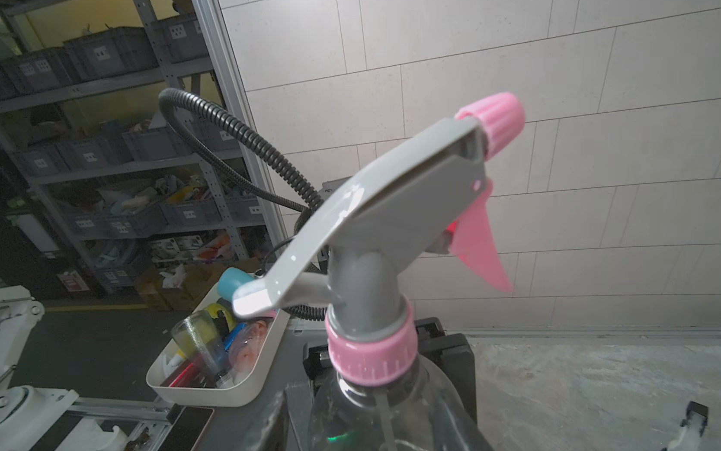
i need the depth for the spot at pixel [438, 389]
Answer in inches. Approx. 6.6 inches
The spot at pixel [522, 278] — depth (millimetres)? Approx. 681 millimetres
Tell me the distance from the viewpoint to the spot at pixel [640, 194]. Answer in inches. Approx. 22.0 inches
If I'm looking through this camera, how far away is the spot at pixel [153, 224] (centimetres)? Approx. 213.6 centimetres
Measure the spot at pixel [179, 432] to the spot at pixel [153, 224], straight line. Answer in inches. Approx. 77.8 inches
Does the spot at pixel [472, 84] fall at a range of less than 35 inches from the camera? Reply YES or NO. YES
